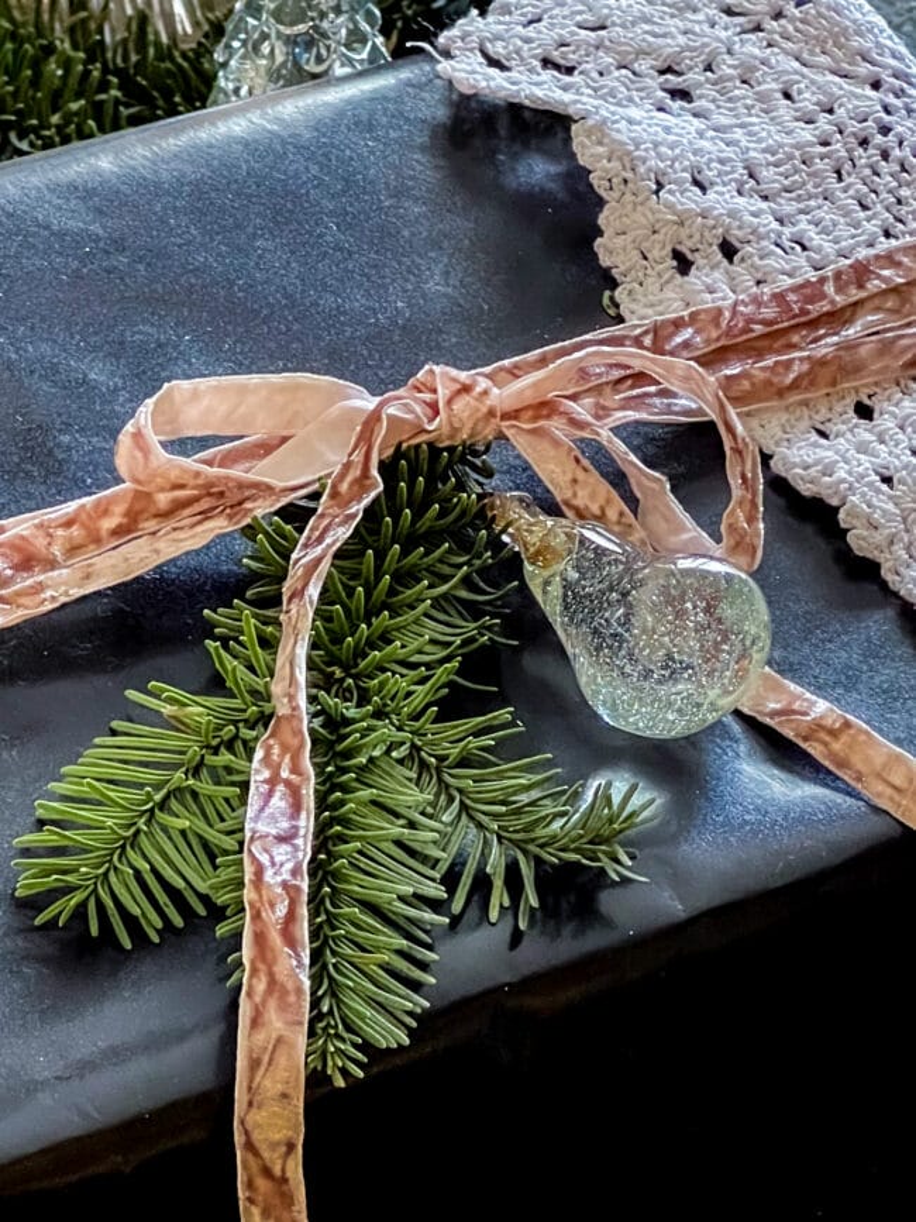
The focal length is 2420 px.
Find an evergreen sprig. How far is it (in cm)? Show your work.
Pixel: (365, 768)
Edges: (123, 943), (500, 599)
Apparent span = sqrt((500 - 123)^2 + (943 - 599)^2) = 510 px
Physical span: about 9.8 cm
Depth = focal length * physical span / apparent span = 2420 * 9.8 / 510 = 46.5 cm
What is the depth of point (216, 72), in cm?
66.4
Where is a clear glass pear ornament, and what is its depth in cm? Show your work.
Pixel: (640, 620)
Edges: (491, 508), (741, 694)
Apparent span = sqrt((741 - 491)^2 + (694 - 508)^2) = 312 px
Physical span: about 6.1 cm
Depth = focal length * physical span / apparent span = 2420 * 6.1 / 312 = 47.3 cm
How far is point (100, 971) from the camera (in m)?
0.454
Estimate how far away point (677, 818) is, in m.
0.489
